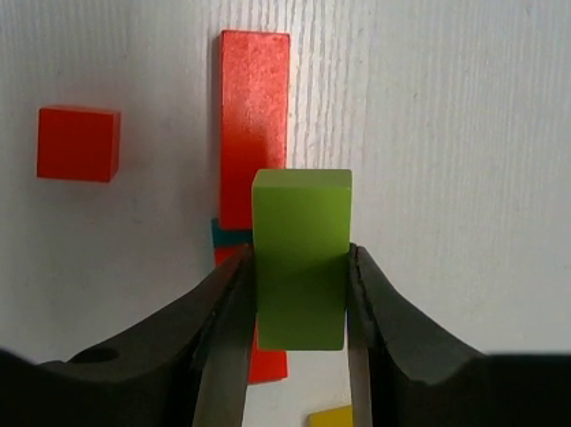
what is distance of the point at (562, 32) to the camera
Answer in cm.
That's 24cm.
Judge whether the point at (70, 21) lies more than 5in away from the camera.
Yes.
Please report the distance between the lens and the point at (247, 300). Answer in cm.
Depth: 12cm.
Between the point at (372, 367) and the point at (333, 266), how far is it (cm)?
Around 7cm, point to point.
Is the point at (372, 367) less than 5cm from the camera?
No.
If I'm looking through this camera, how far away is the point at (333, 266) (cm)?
Roughly 14cm from the viewpoint.
